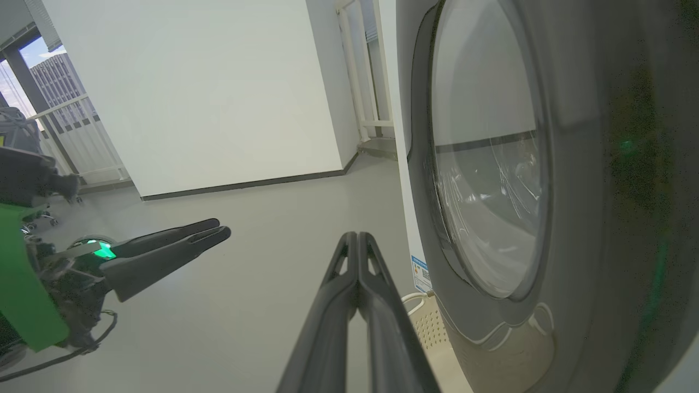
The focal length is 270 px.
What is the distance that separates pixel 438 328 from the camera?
0.55 meters

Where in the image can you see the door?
(590, 219)
